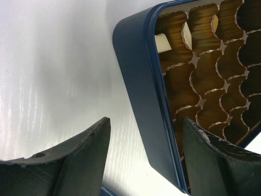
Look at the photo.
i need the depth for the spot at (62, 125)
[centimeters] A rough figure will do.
Roughly 16cm.

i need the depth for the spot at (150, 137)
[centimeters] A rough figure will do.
Roughly 18cm.

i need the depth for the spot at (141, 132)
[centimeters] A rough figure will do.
Roughly 19cm.

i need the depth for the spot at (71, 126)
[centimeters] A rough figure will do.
Roughly 16cm.

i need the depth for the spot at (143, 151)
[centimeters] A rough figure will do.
Roughly 21cm.

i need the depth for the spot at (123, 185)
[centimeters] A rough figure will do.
Roughly 20cm.

